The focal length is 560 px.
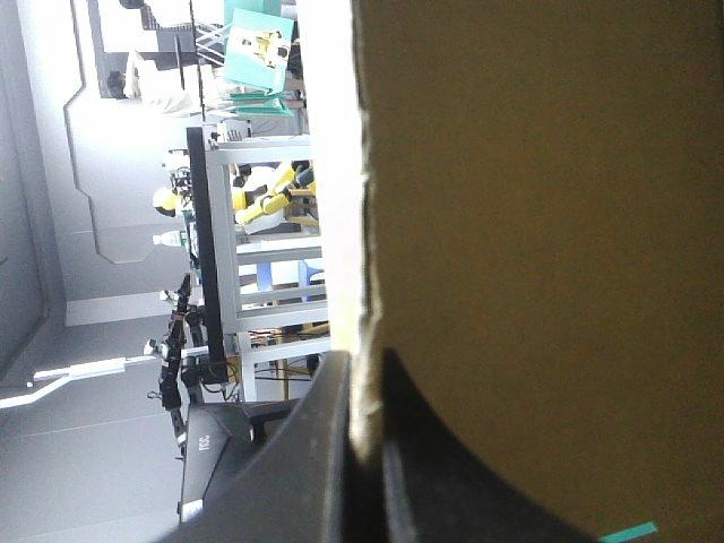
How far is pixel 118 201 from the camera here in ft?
17.715

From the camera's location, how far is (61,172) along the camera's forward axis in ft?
16.979

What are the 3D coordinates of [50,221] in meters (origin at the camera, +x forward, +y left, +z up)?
(5.282, 2.870, 0.210)

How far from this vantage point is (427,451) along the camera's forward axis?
7.8 cm

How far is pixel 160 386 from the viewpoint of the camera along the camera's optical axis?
192.1 centimetres

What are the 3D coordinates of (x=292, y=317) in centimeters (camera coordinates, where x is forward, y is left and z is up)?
(200.2, 23.3, -26.5)

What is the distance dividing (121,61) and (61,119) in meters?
0.747

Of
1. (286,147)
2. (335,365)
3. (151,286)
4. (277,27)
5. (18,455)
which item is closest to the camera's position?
(335,365)

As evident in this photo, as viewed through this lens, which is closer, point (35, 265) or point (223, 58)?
point (223, 58)

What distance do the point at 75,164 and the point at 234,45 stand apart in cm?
282.1

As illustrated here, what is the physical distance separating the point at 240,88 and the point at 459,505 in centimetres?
360.5

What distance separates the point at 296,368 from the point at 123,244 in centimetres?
338.1

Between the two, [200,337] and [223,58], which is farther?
[223,58]

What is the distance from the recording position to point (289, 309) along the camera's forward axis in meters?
2.016

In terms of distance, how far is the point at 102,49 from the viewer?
4.891m

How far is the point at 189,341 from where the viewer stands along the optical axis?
2.341m

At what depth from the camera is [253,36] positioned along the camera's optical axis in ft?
10.332

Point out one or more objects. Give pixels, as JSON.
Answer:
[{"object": "board", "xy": [543, 226]}]
